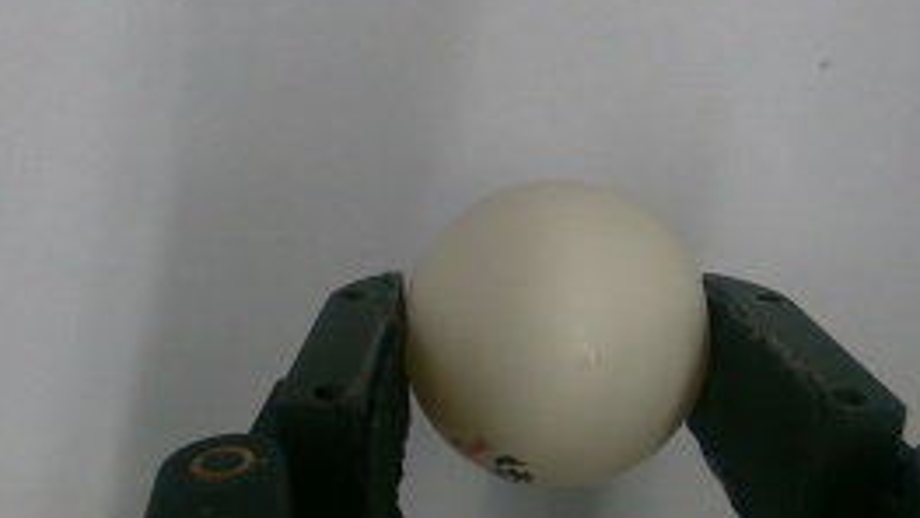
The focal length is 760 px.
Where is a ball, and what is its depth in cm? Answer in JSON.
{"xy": [557, 334], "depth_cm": 7.6}
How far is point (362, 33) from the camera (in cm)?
14.9
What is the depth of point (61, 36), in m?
0.16
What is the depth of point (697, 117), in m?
0.14
